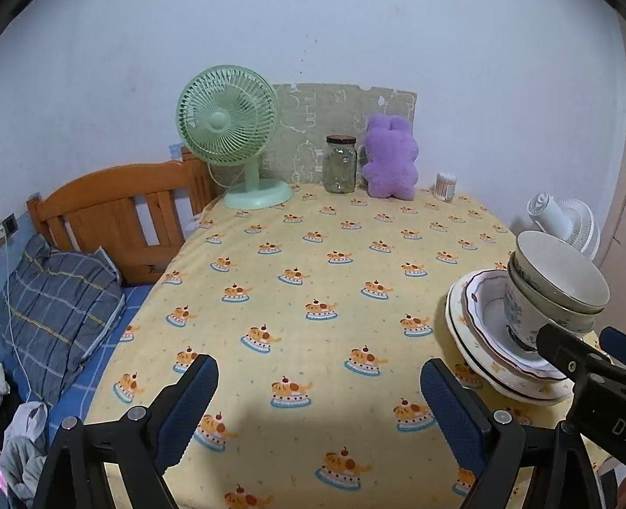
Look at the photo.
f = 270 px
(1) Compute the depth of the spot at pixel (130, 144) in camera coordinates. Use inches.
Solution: 25.0in
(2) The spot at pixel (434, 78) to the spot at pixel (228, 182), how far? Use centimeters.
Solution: 64.5cm
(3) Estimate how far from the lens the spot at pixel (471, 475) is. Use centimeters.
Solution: 13.6cm
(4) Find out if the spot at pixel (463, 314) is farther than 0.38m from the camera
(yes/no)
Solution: no
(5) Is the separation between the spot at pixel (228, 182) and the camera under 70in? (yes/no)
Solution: yes
